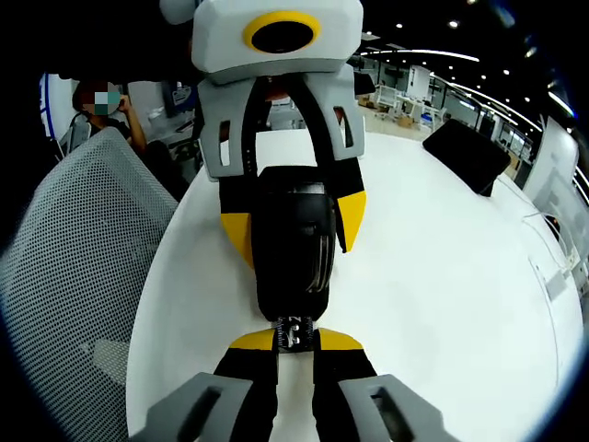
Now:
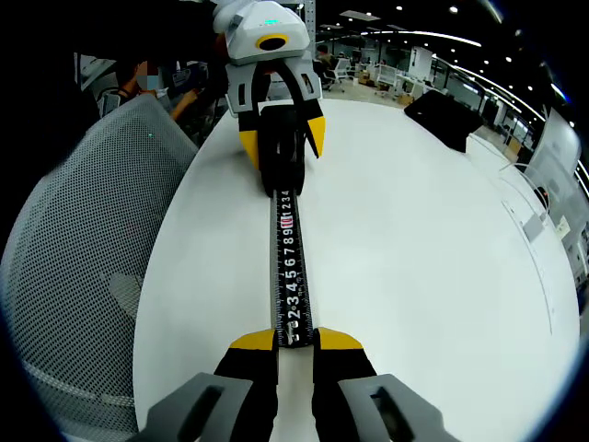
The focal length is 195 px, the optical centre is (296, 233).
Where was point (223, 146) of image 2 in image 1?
[207, 208]
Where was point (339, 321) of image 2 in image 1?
out of view
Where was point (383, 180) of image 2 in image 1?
[423, 270]
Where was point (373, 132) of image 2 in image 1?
[398, 181]
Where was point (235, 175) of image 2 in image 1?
[221, 266]
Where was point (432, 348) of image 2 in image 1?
out of view
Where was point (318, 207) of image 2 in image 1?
hidden
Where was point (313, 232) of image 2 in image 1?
hidden
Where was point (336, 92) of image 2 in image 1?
hidden
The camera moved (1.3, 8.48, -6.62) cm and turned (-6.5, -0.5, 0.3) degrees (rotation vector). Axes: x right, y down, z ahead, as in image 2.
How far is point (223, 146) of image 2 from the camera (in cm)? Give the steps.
In image 1: (207, 208)
Lens distortion: too large to triangulate
Depth ≈ 28.6 cm
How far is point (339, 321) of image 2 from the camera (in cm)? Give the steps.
In image 1: out of view, so can't triangulate
Depth ≈ 12.8 cm
